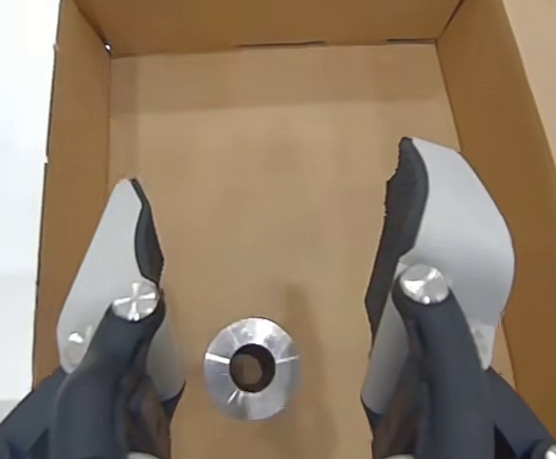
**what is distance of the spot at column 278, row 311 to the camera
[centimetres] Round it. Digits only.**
25

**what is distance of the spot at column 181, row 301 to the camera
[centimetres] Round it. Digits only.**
25

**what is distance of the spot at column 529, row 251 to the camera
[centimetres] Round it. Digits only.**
22

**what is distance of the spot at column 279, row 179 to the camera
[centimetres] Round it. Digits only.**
27

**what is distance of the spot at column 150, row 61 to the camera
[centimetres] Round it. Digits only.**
28

